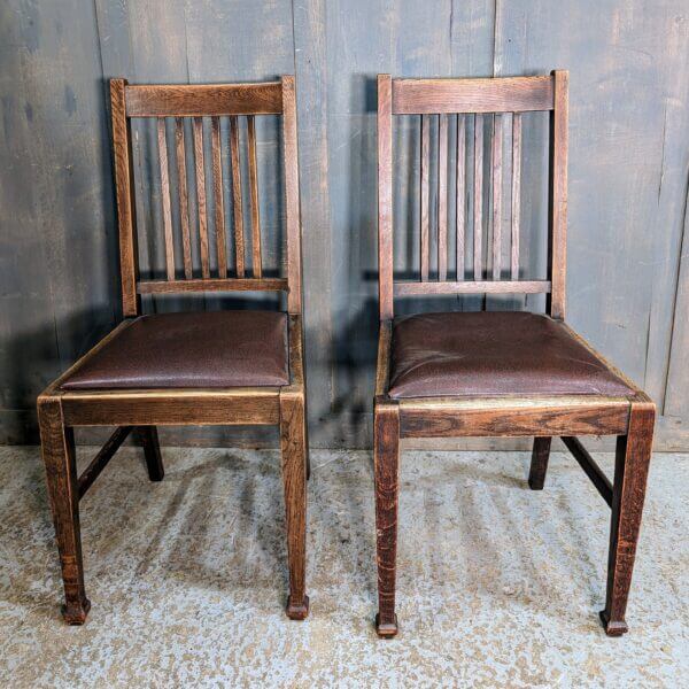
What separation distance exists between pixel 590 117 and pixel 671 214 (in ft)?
1.07

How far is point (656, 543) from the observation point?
1591 millimetres

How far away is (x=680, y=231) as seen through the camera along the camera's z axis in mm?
1815

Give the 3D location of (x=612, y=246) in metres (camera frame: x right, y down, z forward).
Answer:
(0.70, -0.26, 1.83)

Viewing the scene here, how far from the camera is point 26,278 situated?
1959 millimetres

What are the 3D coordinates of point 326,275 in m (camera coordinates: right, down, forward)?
(-0.05, -0.19, 1.90)

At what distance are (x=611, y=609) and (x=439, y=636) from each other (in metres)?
0.33

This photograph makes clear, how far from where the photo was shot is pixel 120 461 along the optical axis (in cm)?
202

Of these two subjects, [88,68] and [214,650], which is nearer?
[214,650]

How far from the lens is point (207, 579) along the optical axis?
4.91 feet

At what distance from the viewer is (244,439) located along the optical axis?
6.80 feet

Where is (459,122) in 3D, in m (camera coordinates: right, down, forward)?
(0.27, -0.52, 1.65)

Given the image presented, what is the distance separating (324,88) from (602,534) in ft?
4.14

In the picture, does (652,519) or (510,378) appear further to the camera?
(652,519)

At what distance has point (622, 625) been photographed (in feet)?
4.31

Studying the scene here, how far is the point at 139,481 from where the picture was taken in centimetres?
190

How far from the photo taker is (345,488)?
6.07 ft

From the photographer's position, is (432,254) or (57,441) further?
(432,254)

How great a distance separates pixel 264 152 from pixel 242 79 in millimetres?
183

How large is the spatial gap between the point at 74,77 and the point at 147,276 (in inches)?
20.9

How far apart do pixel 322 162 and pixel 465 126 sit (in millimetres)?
374
